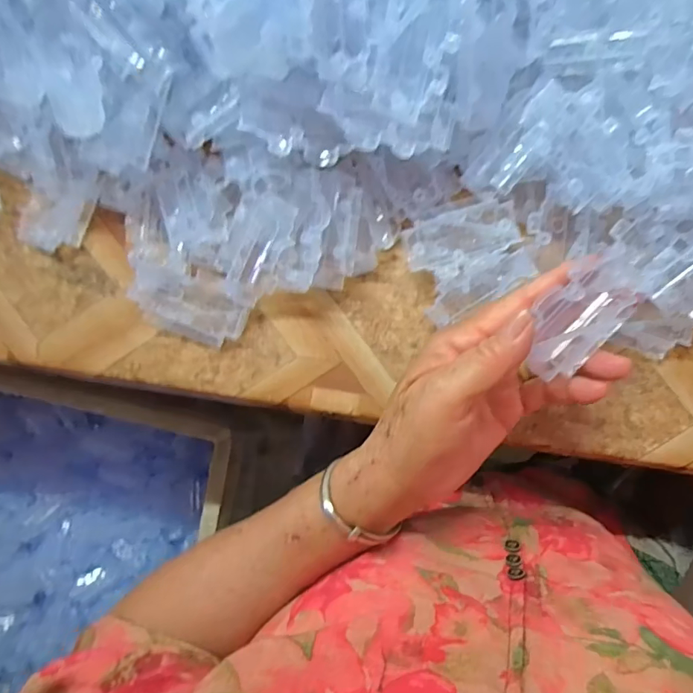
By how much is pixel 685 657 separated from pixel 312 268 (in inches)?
12.07

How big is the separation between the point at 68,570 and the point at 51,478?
170 millimetres

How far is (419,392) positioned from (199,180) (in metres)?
0.20

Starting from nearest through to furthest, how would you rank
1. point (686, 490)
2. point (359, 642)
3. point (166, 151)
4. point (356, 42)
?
point (359, 642)
point (356, 42)
point (166, 151)
point (686, 490)

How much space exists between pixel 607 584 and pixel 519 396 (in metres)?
0.14

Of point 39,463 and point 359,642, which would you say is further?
point 39,463

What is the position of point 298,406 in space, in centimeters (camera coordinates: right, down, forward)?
(-2.8, 4.4, 33.0)

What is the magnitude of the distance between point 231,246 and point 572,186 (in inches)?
8.13

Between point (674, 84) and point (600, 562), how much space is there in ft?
0.94

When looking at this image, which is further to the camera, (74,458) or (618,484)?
(74,458)

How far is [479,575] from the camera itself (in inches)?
10.36

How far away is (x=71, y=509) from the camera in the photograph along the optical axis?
826 millimetres

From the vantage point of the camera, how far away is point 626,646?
21.0 cm

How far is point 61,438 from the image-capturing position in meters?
0.84

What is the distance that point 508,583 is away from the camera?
0.26 metres

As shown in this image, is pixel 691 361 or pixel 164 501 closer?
pixel 691 361

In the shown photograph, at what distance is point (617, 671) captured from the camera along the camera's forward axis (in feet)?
0.66

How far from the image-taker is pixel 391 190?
0.31 m

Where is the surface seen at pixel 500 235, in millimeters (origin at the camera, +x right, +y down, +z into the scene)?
(98, -66, 290)

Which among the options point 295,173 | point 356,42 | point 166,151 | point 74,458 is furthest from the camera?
point 74,458

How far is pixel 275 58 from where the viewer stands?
26.4 centimetres

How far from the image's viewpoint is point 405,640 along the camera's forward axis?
215mm

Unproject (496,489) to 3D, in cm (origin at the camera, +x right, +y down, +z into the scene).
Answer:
(13.6, 12.8, 39.0)
